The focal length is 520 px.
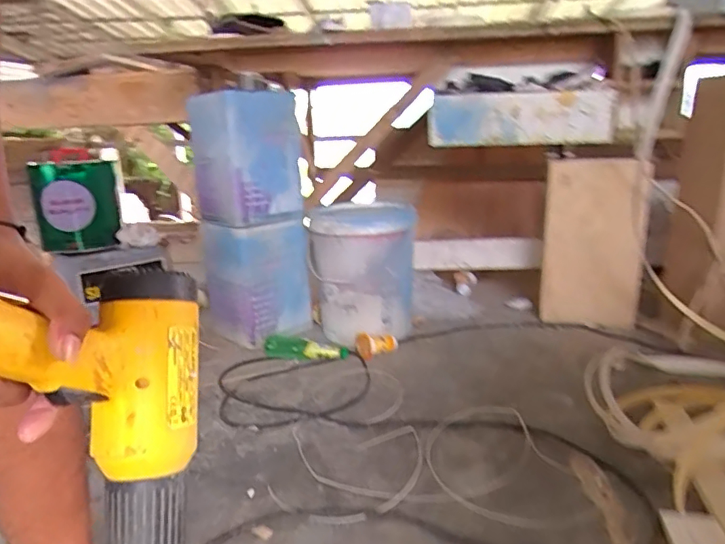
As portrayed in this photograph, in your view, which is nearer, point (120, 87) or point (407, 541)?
point (407, 541)

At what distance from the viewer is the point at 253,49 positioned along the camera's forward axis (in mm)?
1621

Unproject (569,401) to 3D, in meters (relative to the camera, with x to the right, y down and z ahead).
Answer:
(0.457, 0.285, 1.154)

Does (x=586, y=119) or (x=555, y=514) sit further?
(x=586, y=119)

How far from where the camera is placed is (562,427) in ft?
3.527

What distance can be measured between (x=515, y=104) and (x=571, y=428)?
0.926m

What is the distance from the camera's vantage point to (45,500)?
0.521 meters

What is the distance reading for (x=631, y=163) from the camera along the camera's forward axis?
5.267ft

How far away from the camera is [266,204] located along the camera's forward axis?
4.808 ft

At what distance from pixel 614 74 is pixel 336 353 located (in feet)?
3.607

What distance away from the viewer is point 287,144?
156.4cm

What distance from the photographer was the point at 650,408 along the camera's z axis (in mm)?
1122

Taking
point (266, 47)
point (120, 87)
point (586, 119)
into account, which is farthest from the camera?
point (120, 87)

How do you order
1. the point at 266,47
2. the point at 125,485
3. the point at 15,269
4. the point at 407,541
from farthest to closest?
the point at 266,47, the point at 407,541, the point at 125,485, the point at 15,269

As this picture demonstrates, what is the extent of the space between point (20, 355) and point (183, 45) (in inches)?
60.28

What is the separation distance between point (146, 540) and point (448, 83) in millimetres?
1369

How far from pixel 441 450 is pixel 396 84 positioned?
1.661 m

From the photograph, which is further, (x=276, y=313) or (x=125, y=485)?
(x=276, y=313)

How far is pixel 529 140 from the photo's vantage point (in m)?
1.465

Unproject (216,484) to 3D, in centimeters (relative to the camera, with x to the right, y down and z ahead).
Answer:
(-25.9, 37.8, 92.8)

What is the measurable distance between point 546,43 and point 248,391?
4.348ft

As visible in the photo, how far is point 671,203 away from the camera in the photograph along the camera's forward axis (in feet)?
5.430

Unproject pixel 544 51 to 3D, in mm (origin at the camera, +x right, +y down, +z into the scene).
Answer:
(570, -688, 1633)
